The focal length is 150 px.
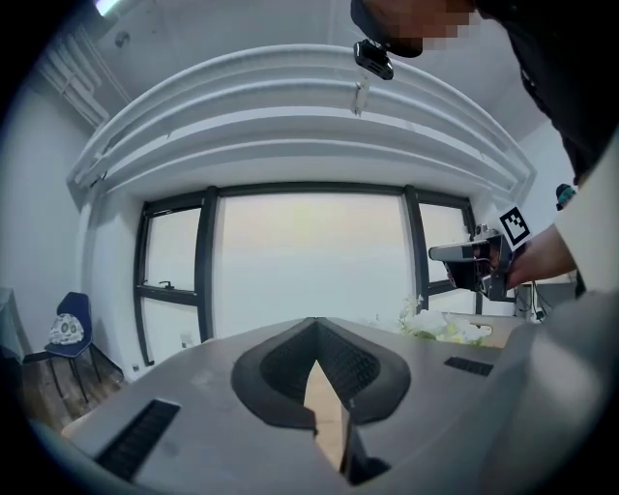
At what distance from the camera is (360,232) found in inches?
42.41

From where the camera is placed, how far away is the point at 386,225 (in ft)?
3.625

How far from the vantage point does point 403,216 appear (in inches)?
44.30

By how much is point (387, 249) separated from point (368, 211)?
340 millimetres

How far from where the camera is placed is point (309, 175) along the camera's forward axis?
0.978 m

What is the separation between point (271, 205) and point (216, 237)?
499mm

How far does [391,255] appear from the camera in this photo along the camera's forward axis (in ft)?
3.493

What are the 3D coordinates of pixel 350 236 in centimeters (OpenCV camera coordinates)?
(28.5, -7.9, 106.7)

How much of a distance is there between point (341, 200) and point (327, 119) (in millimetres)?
586

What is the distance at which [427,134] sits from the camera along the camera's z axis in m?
0.741

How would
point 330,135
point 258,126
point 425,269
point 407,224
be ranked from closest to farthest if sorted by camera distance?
point 258,126
point 330,135
point 425,269
point 407,224

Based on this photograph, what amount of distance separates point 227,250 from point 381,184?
1322mm

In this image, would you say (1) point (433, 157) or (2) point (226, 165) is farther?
(1) point (433, 157)

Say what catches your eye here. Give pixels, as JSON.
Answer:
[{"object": "flowers", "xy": [440, 329]}]

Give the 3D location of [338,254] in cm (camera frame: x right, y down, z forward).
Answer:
(18.4, 5.6, 103.7)

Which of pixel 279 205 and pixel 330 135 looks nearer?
pixel 330 135

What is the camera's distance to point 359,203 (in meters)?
1.120

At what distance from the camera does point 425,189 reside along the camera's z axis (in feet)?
3.584
